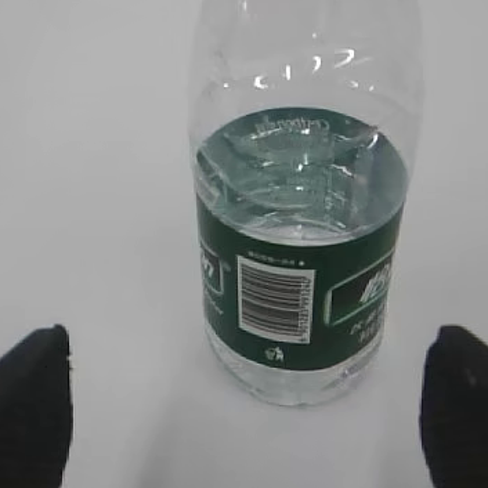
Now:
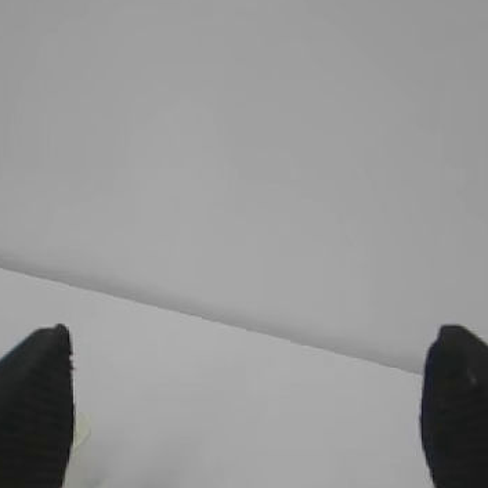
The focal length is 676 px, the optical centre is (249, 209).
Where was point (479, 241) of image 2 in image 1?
out of view
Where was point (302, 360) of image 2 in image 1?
out of view
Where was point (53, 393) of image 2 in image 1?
on the gripper
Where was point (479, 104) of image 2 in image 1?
out of view
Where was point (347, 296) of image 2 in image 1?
out of view
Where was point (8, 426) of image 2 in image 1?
on the gripper
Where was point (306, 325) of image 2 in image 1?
out of view
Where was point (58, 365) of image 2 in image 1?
on the gripper
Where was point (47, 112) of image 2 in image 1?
out of view
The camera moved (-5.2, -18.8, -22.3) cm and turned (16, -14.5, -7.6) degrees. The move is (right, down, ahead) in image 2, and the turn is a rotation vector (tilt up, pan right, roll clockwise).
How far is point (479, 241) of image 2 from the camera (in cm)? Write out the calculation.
In image 1: out of view, so can't triangulate
Estimated depth ≈ 63.2 cm
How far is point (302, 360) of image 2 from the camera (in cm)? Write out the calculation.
In image 1: out of view, so can't triangulate
Estimated depth ≈ 73.6 cm
